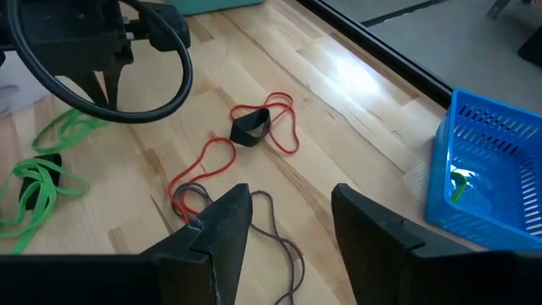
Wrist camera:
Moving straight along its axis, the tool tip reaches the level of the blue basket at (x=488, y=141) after twenty centimetres.
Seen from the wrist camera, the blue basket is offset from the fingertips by twenty-four centimetres right.
